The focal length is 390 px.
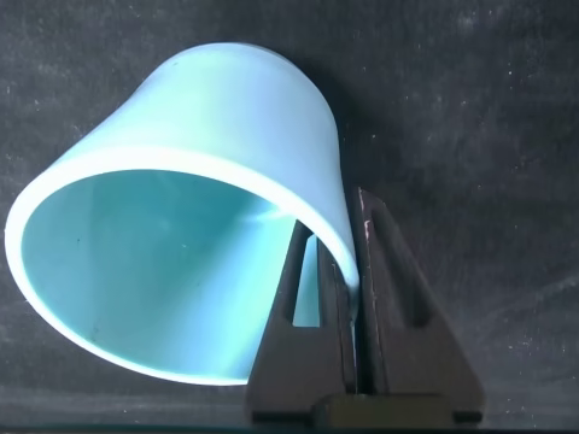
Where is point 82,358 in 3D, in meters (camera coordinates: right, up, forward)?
(-0.139, -0.096, 0.270)

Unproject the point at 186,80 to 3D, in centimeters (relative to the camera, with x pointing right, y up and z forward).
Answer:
(-2.9, 3.8, 11.2)

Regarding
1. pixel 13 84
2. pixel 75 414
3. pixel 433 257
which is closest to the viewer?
pixel 13 84

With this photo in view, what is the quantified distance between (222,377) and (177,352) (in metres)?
0.016

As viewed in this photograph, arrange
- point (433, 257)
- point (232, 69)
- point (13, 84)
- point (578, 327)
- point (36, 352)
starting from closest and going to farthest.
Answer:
point (232, 69)
point (13, 84)
point (433, 257)
point (578, 327)
point (36, 352)

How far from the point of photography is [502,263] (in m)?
0.196

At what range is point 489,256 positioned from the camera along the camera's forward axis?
0.194 m

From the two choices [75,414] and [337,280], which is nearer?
[337,280]

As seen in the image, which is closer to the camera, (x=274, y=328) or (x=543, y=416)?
(x=274, y=328)

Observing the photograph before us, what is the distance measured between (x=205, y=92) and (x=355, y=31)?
6.6 cm

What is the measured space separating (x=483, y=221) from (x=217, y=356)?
13.5 centimetres

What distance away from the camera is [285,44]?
0.142 meters

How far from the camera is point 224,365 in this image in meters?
0.125

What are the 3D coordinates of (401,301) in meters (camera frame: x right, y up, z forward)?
(0.024, -0.019, 0.084)

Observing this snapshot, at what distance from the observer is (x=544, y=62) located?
139 mm

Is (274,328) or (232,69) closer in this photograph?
(274,328)

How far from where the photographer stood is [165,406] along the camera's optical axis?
0.992ft

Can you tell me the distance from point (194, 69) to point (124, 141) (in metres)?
0.048

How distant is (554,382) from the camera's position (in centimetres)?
25.6

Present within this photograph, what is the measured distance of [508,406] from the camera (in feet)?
0.912

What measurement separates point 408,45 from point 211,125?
0.090m

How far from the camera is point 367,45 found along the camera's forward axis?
0.141m

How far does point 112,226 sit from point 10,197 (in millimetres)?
102
